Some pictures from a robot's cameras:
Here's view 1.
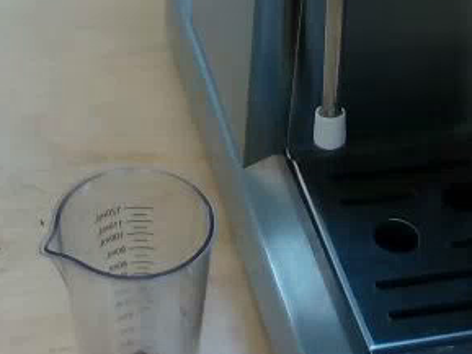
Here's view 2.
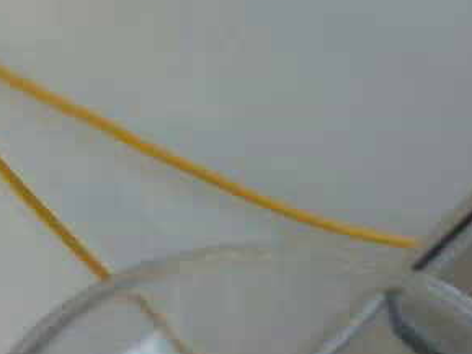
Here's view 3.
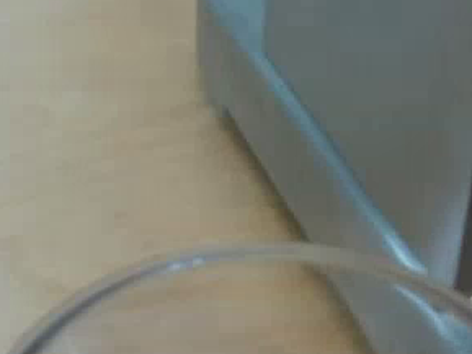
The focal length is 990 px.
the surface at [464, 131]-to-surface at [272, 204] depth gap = 12.7 centimeters
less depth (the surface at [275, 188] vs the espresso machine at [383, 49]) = the espresso machine at [383, 49]
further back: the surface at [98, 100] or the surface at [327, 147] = the surface at [98, 100]
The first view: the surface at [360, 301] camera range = 37.8 centimeters
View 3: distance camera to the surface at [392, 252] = 23.4 centimeters
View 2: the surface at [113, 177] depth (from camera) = 94.9 centimeters
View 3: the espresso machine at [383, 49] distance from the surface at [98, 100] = 17.0 centimeters
